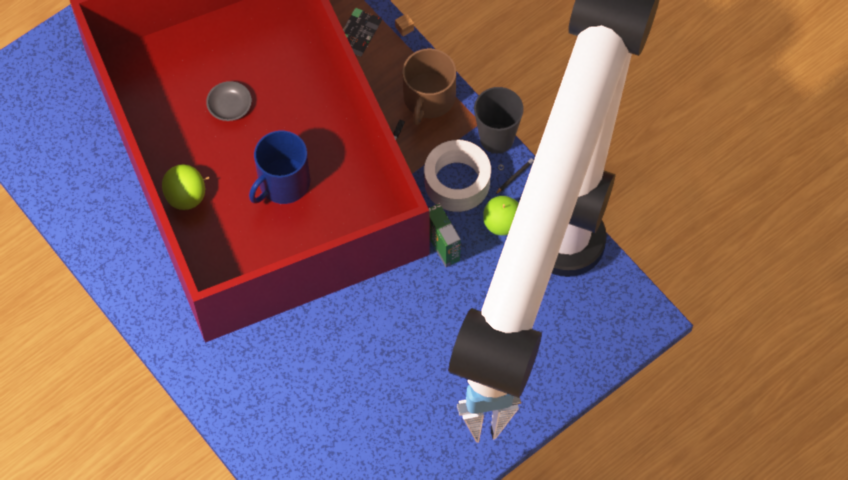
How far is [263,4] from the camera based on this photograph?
3505mm

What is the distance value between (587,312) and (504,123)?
372 mm

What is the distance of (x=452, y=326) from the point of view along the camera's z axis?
3.243 meters

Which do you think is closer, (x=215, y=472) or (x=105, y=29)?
(x=105, y=29)

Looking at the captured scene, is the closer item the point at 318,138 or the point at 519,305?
the point at 519,305

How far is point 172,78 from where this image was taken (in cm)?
344.2

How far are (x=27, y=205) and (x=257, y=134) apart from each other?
40.7cm

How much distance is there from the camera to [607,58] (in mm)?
2796

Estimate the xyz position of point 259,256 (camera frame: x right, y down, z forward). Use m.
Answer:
(-0.274, 0.028, 3.296)

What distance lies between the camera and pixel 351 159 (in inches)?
132.75

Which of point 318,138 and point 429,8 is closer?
point 318,138

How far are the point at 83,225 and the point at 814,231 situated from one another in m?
1.700

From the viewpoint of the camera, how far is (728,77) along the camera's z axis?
174.34 inches

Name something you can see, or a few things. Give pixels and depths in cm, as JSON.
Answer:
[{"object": "card", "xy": [361, 30], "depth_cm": 348.3}, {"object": "block", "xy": [404, 25], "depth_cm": 346.0}]

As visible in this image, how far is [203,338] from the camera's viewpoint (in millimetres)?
3227

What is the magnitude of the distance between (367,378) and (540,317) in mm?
303

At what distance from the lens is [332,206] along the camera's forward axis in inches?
131.27

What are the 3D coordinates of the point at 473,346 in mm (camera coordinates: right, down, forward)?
(69, 149, 2766)
